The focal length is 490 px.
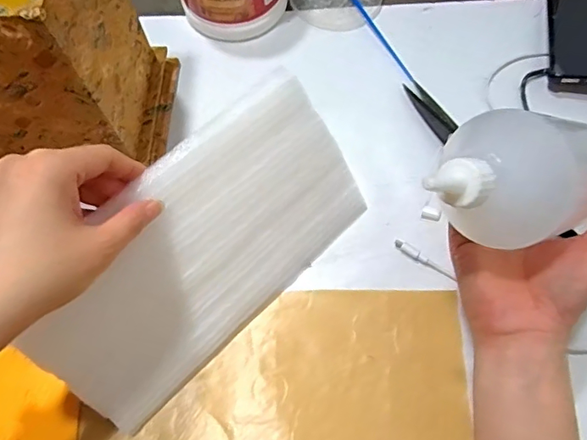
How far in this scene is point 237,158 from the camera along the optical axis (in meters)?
0.36

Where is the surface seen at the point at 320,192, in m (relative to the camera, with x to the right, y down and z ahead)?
(0.023, -0.024, 0.416)

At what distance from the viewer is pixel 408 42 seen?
20.34 inches

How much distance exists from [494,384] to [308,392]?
0.477 ft

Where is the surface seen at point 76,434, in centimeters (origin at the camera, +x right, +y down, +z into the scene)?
(-16.5, 16.4, 38.1)

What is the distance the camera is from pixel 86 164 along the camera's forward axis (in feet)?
0.92

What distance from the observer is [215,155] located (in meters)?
0.35

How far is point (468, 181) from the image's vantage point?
0.23m

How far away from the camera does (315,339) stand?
1.327ft

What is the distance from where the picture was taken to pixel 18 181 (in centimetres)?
25.7

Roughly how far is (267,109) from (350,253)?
0.15 metres

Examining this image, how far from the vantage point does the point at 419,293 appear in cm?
41.0

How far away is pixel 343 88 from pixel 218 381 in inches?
12.22

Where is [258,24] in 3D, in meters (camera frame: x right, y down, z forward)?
(-0.038, -0.213, 0.536)

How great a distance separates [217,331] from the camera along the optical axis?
39.4 cm

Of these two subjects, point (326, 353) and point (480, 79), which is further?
point (480, 79)

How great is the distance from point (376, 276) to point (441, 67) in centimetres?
23.3

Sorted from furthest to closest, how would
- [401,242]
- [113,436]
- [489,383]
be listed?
1. [401,242]
2. [113,436]
3. [489,383]

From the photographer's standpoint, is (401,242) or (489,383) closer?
(489,383)

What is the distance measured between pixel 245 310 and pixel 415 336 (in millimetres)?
138

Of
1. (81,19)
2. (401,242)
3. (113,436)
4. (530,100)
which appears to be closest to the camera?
(81,19)

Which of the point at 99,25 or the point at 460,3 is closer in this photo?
the point at 99,25

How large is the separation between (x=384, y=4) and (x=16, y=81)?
1.246 ft
